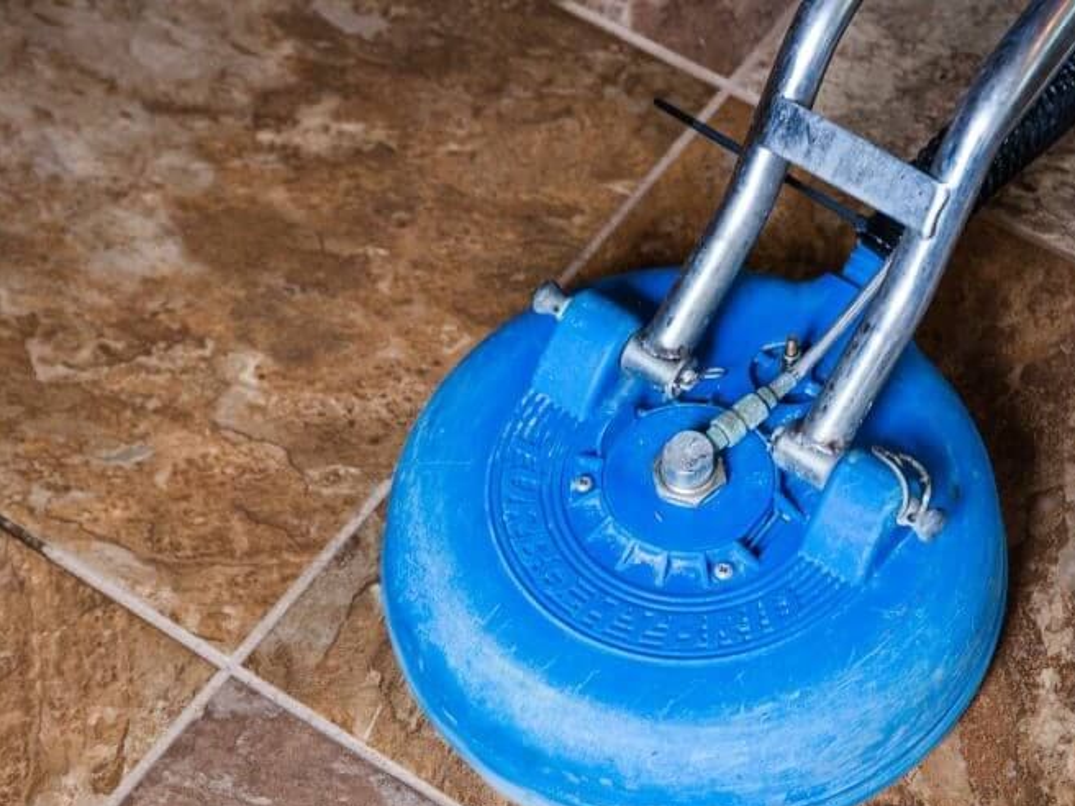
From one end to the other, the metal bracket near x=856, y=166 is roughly 8.8 centimetres.
